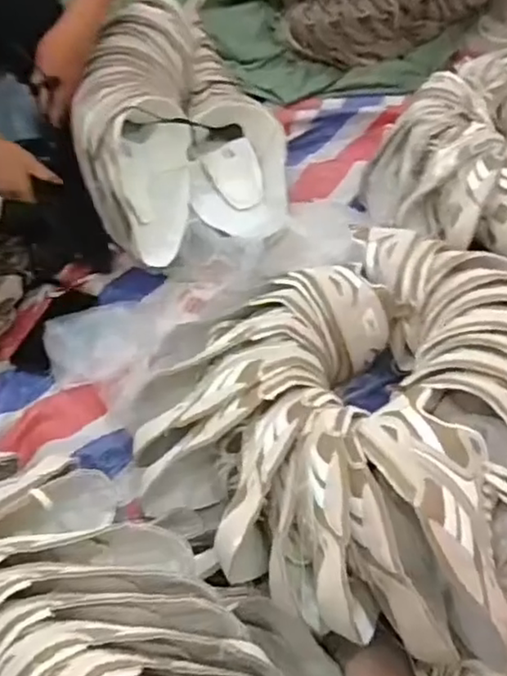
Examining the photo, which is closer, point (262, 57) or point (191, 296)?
point (191, 296)

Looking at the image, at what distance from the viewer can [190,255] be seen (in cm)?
106.0

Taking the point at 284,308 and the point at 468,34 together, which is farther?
the point at 468,34

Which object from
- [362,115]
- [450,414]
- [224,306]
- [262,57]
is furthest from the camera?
[262,57]

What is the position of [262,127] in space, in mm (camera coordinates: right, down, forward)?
(16, -353, 1078)

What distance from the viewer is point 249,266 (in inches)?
37.31

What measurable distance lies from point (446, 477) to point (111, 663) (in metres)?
0.344

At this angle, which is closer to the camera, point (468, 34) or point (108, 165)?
point (108, 165)

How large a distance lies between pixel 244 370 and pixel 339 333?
0.463 feet

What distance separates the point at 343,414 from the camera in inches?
28.00

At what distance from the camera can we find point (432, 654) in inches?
22.78

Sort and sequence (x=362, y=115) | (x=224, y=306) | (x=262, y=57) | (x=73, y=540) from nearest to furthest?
(x=73, y=540)
(x=224, y=306)
(x=362, y=115)
(x=262, y=57)

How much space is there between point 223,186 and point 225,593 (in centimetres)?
68.0

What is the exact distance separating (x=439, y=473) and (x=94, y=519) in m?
0.365

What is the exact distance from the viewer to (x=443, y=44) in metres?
1.379

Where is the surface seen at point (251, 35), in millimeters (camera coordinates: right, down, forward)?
(-4, -670, 1425)

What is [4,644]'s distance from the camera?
19.91 inches

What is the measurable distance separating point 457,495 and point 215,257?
0.570m

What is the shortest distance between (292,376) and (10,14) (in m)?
0.775

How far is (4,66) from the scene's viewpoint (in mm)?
1090

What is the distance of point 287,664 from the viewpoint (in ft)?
2.295

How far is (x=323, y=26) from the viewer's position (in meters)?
1.310

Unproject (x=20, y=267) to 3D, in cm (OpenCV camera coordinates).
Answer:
(-39.5, -11.9, 110.0)
